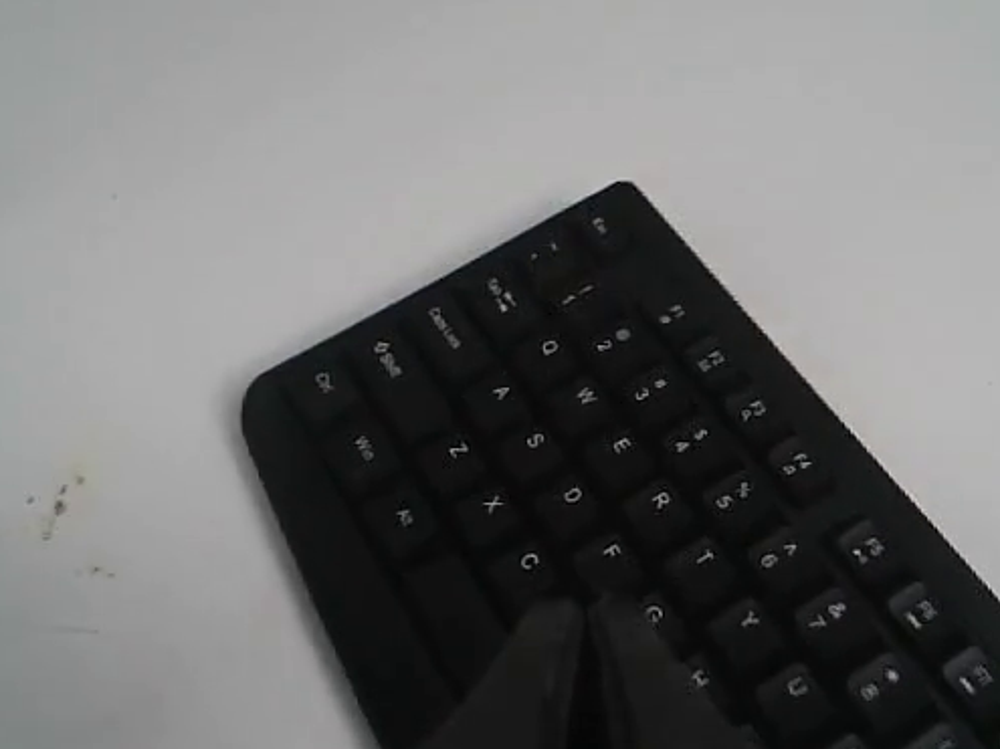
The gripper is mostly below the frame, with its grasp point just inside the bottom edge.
the keyboard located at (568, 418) forward separation from the fingertips along the gripper's pointing direction = 16 centimeters
